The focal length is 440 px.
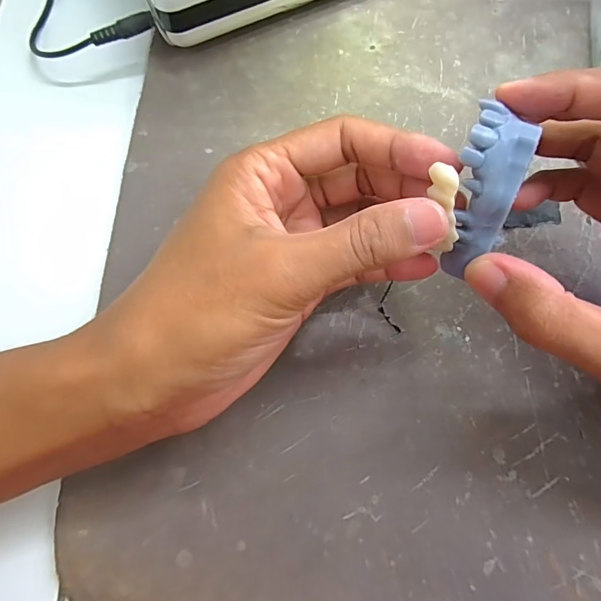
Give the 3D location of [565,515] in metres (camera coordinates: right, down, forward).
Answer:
(0.111, 0.087, 0.193)

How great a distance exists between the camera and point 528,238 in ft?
0.703

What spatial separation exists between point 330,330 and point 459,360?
0.061 m

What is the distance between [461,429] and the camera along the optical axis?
20.0 centimetres

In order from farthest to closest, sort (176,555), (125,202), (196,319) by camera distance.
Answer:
(125,202) > (176,555) > (196,319)

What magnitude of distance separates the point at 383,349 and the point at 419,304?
0.028 metres

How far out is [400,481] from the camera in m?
0.198

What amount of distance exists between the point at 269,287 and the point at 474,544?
0.143m

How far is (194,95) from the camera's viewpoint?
0.776ft

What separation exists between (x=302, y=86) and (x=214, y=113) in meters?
0.053

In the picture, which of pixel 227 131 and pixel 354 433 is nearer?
pixel 354 433

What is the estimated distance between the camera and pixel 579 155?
171 millimetres

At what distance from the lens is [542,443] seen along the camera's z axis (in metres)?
0.198

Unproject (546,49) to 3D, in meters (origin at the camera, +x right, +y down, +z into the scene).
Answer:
(0.149, -0.152, 0.235)

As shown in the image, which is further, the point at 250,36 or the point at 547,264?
the point at 250,36

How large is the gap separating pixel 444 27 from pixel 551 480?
0.248 meters

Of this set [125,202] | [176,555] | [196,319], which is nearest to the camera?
[196,319]

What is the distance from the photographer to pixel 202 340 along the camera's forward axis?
13.3 cm

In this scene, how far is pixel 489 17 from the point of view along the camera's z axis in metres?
0.241

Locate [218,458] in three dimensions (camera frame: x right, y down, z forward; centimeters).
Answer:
(-3.4, 6.5, 20.3)

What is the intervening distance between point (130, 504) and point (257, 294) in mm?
123

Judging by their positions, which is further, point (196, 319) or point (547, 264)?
point (547, 264)

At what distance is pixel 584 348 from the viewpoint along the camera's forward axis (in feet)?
0.432
